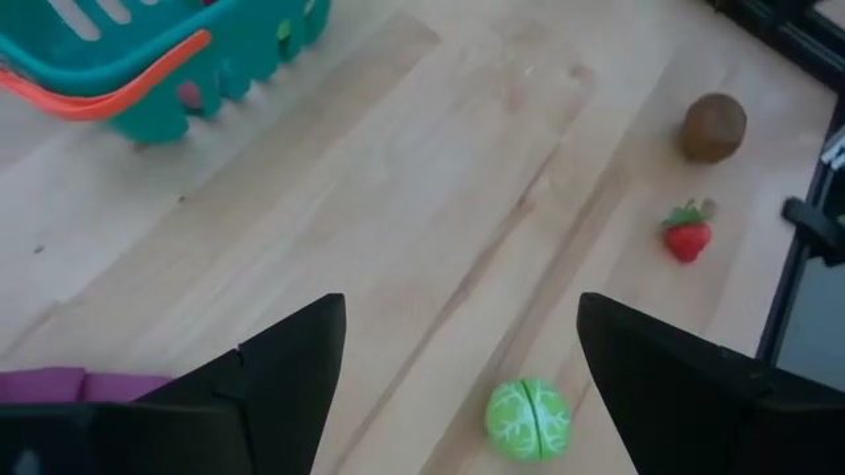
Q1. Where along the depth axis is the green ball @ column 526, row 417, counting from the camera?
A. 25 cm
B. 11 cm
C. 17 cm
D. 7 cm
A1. A

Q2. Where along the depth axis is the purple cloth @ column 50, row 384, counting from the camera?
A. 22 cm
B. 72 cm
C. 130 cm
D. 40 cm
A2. A

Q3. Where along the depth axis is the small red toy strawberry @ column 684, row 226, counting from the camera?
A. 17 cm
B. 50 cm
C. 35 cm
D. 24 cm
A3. C

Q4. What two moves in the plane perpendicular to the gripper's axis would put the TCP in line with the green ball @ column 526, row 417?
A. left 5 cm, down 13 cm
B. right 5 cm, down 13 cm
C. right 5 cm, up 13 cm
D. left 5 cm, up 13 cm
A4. B

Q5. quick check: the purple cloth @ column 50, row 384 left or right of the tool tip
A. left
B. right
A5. A

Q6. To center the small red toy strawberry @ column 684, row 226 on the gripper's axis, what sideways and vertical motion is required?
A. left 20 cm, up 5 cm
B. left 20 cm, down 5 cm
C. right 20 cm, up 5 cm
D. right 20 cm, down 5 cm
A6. D

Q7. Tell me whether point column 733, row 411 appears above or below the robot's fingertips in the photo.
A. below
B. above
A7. A

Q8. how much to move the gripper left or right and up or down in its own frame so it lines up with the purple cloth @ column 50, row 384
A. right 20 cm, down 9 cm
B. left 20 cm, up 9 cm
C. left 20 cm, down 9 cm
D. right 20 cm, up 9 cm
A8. C

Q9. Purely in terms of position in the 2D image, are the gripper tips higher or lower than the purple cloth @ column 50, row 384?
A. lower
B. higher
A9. B

